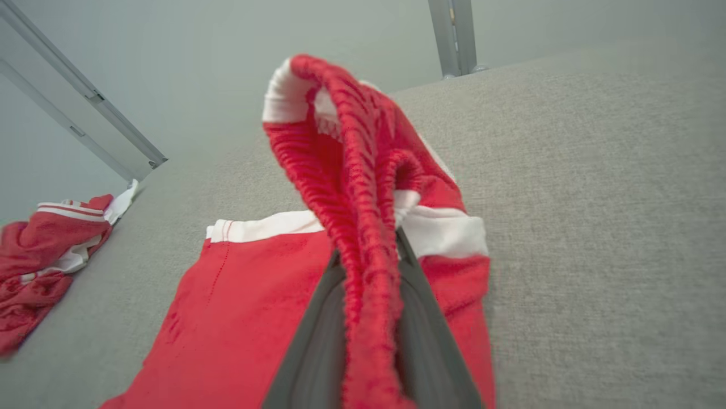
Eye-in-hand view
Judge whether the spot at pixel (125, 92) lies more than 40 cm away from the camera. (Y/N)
Y

